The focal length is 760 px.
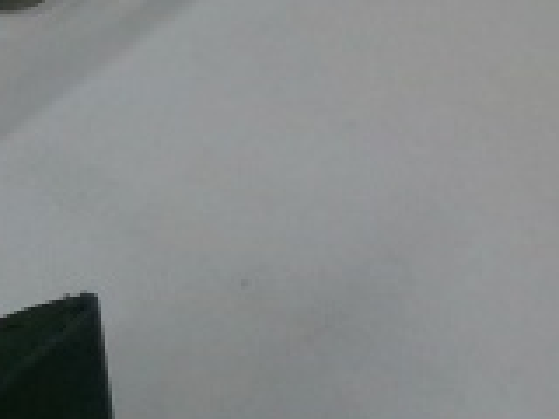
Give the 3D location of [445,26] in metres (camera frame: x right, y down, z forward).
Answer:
(0.046, -0.051, 0.211)

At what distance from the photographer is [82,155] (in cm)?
17.8

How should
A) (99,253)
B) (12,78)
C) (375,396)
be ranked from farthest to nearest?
(12,78)
(99,253)
(375,396)

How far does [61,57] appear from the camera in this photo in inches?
7.88

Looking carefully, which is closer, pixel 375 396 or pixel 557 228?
pixel 375 396

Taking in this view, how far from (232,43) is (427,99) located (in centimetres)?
5.3

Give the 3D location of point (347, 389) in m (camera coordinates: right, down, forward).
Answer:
(0.013, 0.033, 0.137)

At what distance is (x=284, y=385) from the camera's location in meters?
0.138

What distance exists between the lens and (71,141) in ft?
0.593

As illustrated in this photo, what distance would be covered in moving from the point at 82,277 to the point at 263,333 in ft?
0.123

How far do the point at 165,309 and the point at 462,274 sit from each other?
0.196 ft

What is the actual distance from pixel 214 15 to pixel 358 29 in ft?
0.125

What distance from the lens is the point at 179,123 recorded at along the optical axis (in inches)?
7.25

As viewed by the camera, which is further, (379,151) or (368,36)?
(368,36)

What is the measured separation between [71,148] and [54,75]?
26 millimetres

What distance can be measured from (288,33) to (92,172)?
0.067 meters

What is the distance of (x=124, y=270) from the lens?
15.6 cm

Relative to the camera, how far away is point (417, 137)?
0.181m

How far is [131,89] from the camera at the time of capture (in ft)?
0.632

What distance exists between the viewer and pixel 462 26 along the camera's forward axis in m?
0.211

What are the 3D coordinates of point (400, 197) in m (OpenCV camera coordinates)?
(0.027, -0.003, 0.169)

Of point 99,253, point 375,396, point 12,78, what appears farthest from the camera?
point 12,78

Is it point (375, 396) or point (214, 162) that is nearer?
point (375, 396)
